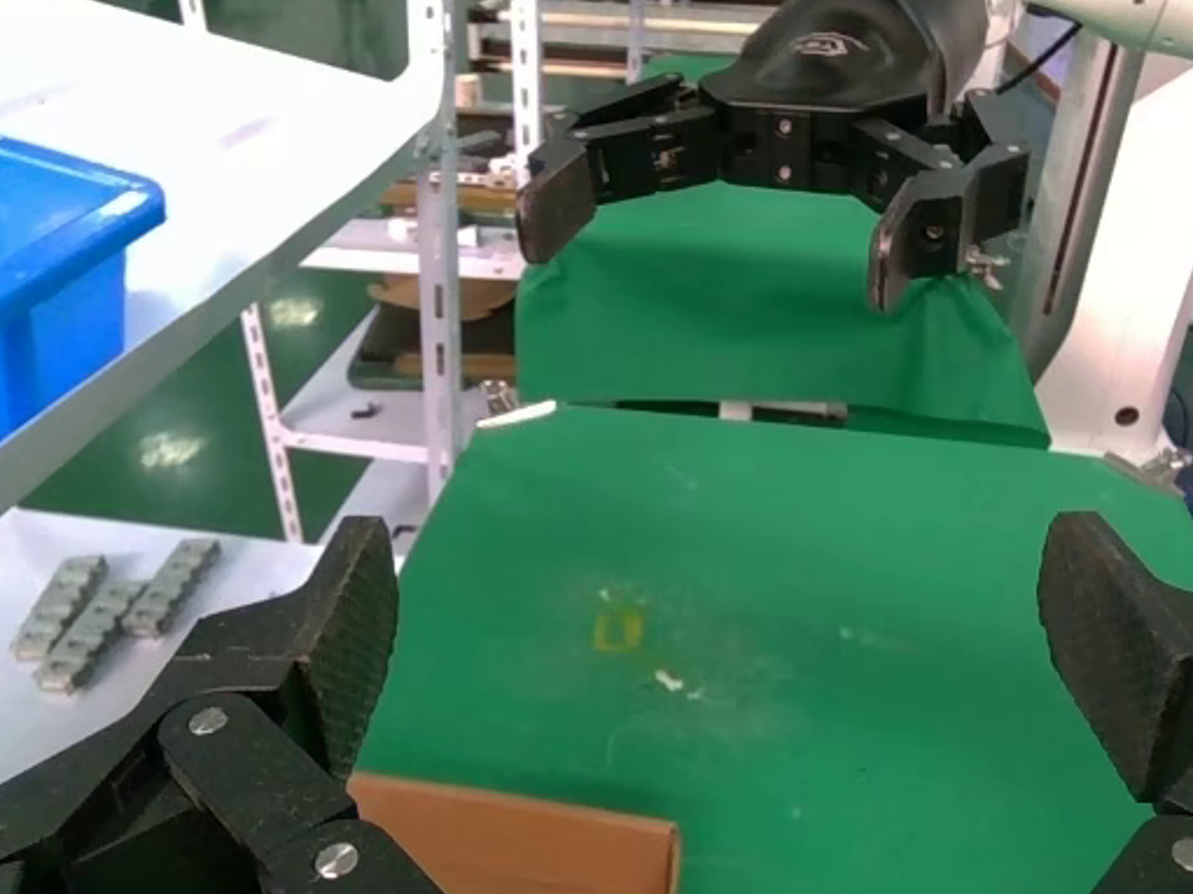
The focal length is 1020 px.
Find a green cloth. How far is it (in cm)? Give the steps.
Position in the image: (701, 302)
Edges: (523, 281), (1004, 328)
Span in pixels = √((1004 − 523)² + (328 − 281)²) = 483 px
Physical span ≈ 63.7 cm
Distance from the camera = focal length × physical span / span in pixels = 1020 × 63.7 / 483 = 134.5 cm
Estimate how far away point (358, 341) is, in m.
1.864
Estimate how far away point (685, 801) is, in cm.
55.9
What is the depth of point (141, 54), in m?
0.620
